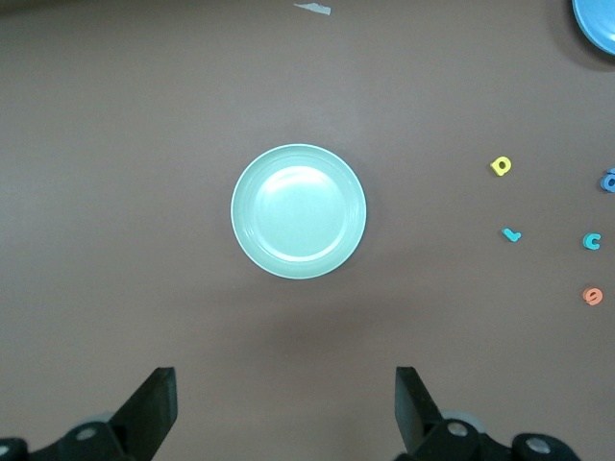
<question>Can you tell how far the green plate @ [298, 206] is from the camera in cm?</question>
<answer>approximately 55.7 centimeters</answer>
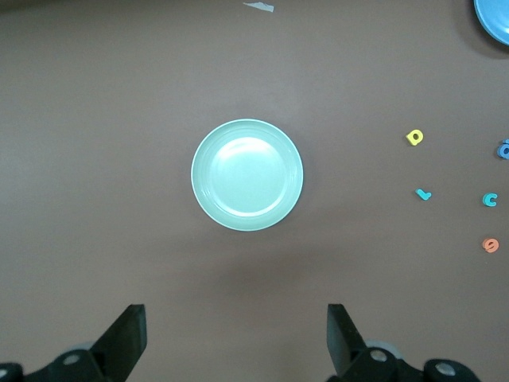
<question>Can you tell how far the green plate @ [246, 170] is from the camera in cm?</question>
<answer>approximately 55.7 centimeters</answer>
